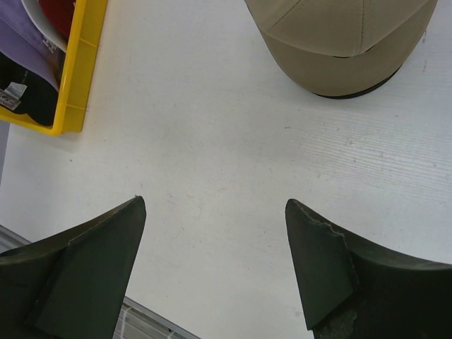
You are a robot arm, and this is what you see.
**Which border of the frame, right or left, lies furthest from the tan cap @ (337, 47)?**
Left.

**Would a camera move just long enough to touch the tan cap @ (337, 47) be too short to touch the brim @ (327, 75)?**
Yes.

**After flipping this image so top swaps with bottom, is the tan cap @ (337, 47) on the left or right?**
Right.

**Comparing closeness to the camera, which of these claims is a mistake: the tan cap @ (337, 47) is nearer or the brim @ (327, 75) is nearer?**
The brim is nearer.

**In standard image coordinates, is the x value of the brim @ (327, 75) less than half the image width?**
No.

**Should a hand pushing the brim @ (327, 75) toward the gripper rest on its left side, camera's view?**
No.

